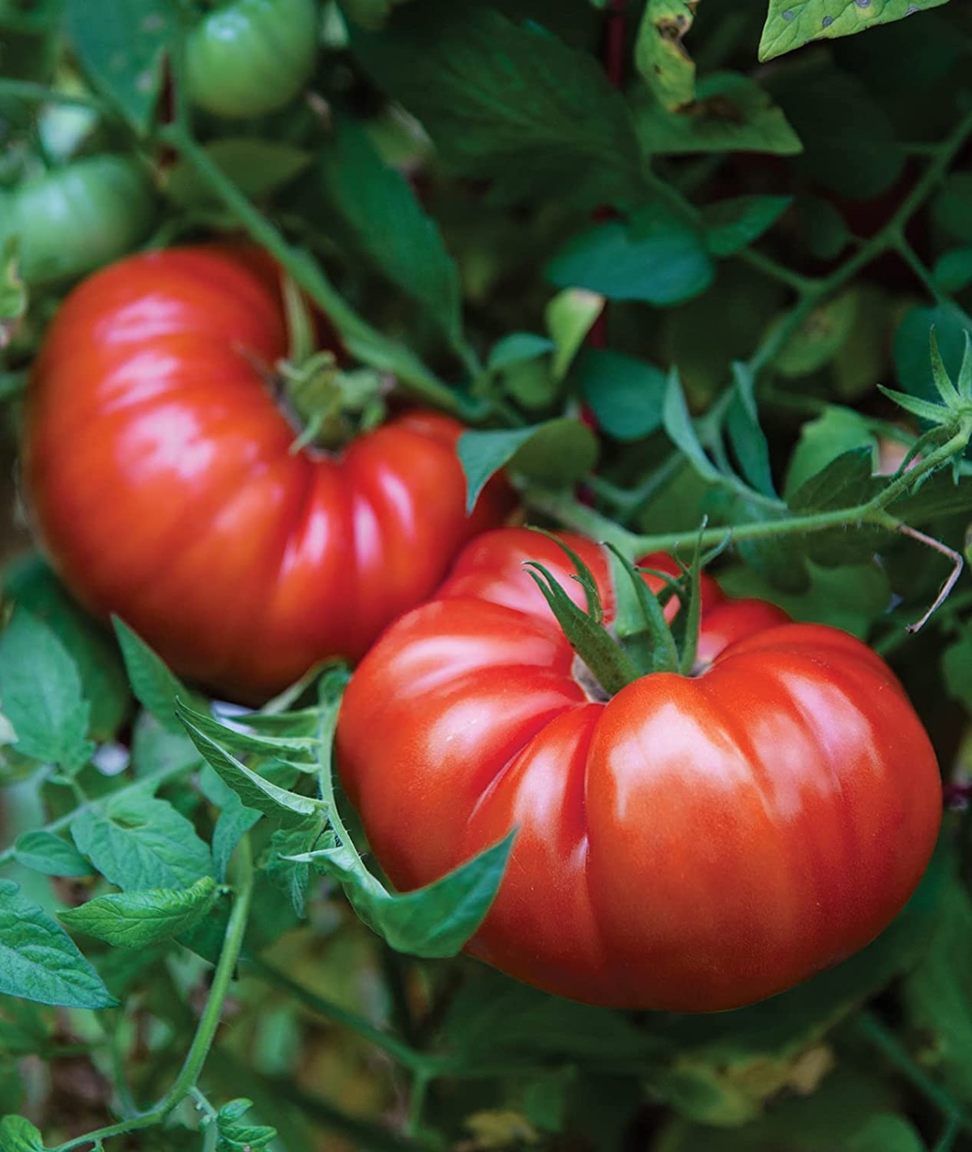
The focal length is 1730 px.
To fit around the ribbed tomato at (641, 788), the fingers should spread 105 millimetres.
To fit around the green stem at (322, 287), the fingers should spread 6 millimetres.
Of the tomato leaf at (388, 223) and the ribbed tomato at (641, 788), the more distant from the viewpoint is the tomato leaf.
